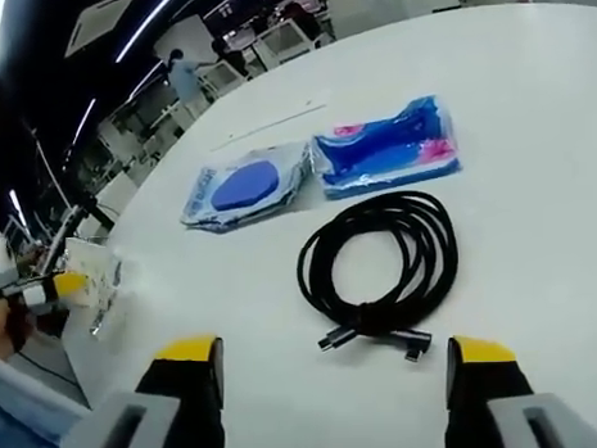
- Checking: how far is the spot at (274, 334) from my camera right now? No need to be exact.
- 7 inches
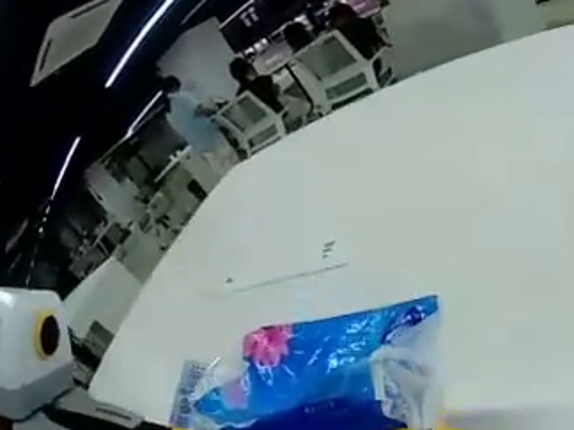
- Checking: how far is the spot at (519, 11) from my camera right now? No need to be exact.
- 87 inches
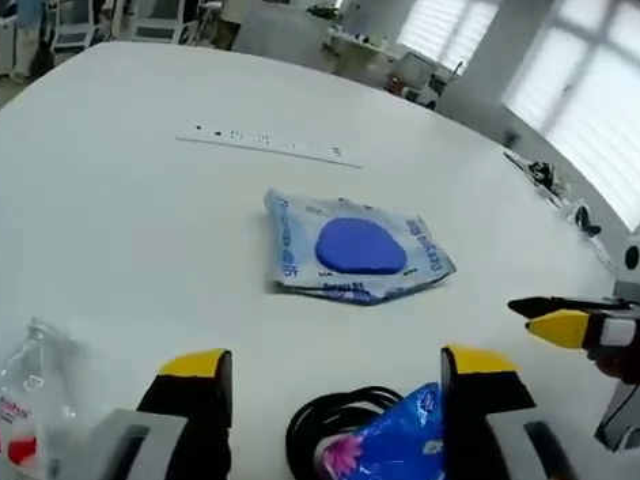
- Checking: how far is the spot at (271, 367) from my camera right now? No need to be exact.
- 8 inches
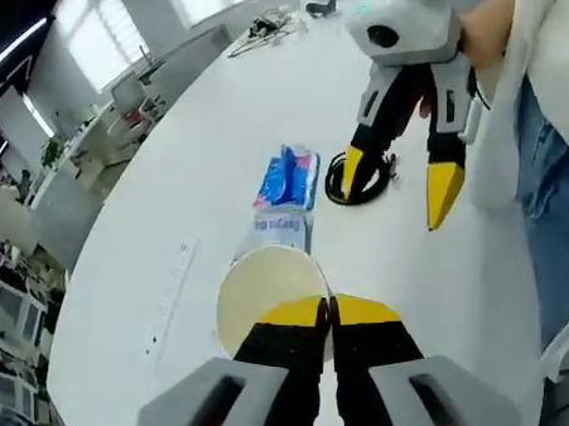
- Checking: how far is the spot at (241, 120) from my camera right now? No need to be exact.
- 28 inches
